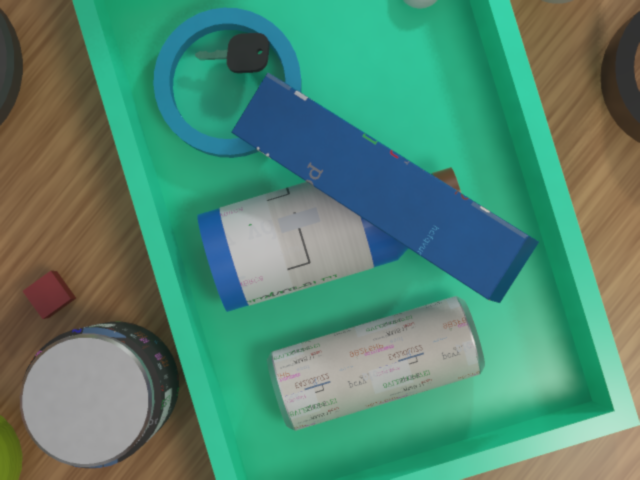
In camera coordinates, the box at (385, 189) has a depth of 0.839 m.
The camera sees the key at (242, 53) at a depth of 0.920 m.
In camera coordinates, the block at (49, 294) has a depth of 0.925 m.
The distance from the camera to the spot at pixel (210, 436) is 0.870 m.
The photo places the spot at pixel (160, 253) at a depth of 0.873 m.
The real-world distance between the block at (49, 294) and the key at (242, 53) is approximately 0.202 m.
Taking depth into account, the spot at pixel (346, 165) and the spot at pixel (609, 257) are 0.212 m apart.
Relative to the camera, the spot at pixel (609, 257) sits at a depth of 0.948 m.
